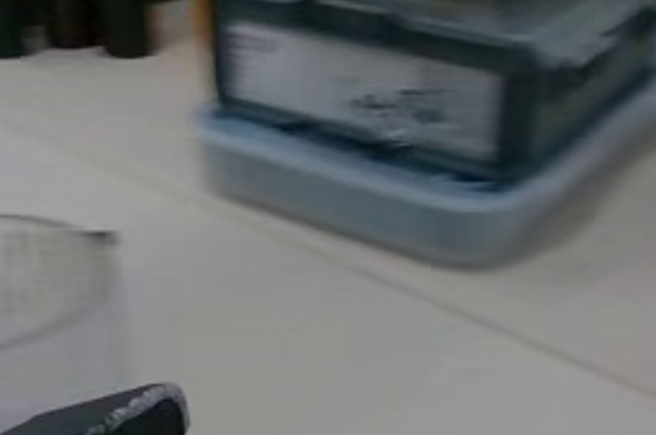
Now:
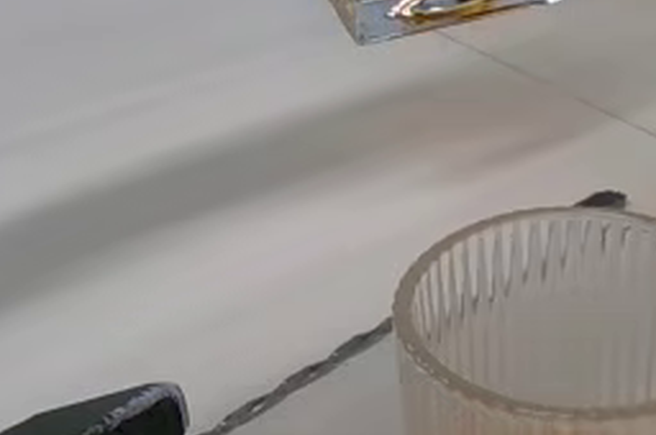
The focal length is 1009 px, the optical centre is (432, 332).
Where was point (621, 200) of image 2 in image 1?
[112, 240]
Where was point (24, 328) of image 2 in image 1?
out of view
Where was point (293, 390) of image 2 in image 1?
out of view
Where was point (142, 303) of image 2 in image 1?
out of view
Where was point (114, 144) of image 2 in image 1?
out of view
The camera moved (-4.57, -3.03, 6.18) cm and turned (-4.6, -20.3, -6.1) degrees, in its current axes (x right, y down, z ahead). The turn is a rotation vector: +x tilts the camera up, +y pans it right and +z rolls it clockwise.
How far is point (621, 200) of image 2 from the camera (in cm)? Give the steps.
Same point in image 1: (112, 240)
Lens distortion: small
Without the rotation = (112, 240) rotated by (4.6, 20.3, 6.1) degrees = (493, 149)
Shift in x = 493 - 621 = -128 px
Pixels from centre = 493 - 432 = 61 px
Depth = (focal length * move right - pixels from centre * move ahead) / shift = (1009 * (-4.57) - 61 * 6.18) / (-128) = (-4611.13 - 376.98) / (-128) = -4988.11 / (-128) = 39.0 cm
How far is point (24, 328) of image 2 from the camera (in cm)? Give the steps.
Same point in image 1: out of view, so can't triangulate
Estimated depth: about 34.3 cm
